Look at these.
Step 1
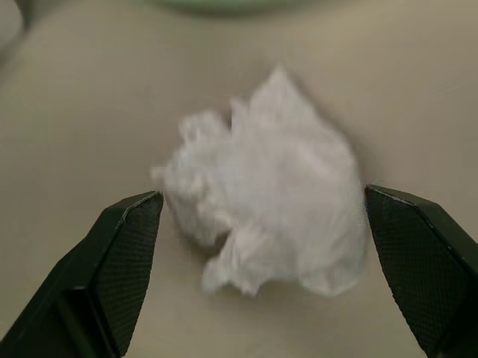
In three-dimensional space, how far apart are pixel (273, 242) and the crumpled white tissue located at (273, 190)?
Approximately 0.7 inches.

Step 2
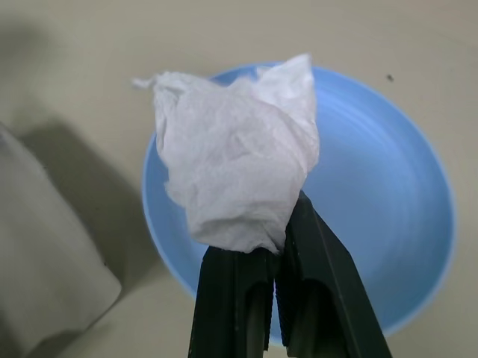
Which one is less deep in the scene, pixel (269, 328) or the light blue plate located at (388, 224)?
Pixel (269, 328).

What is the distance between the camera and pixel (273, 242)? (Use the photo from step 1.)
Approximately 3.7 inches.

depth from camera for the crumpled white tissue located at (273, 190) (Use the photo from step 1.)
Approximately 3.9 inches.

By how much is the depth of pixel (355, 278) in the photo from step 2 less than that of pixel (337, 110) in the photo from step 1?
2.1 inches.

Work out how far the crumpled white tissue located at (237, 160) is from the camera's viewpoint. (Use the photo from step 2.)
Approximately 2.6 inches.

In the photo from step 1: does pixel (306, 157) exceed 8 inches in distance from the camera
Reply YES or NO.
NO.

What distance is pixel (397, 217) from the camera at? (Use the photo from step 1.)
Approximately 3.2 inches.

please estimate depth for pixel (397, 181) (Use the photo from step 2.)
Approximately 8.1 inches.

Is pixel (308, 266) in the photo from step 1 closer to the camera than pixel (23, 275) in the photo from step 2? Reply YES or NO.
YES.

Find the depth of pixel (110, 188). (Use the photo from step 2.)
Approximately 7.9 inches.

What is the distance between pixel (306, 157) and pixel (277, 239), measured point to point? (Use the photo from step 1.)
Approximately 1.2 inches.

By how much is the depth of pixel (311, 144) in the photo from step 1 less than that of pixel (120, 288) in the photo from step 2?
2.6 inches.

